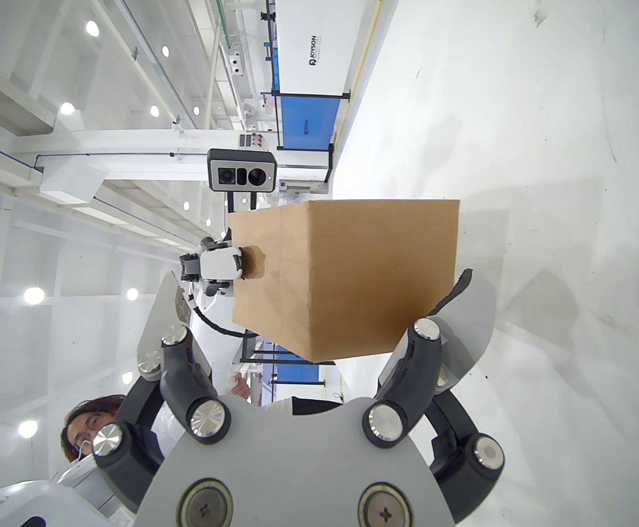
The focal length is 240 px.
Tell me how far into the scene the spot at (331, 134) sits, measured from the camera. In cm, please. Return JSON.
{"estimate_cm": 320.7}
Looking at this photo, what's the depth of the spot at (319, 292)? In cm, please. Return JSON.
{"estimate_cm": 10.7}
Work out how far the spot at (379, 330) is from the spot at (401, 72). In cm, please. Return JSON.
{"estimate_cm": 33.1}
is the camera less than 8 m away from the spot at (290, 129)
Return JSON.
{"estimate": true}
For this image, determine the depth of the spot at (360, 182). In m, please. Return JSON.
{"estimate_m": 0.478}
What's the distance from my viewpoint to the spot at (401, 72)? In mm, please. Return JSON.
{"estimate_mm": 291}
